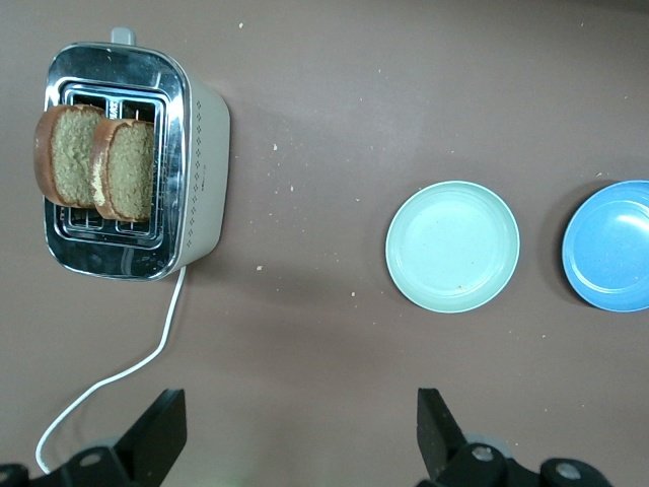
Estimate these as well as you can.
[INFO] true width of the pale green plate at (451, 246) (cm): 19.8
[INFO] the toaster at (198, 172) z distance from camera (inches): 17.7
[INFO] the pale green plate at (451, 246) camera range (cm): 59.1
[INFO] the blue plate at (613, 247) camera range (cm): 58.4
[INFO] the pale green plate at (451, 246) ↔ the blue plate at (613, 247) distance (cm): 24.1
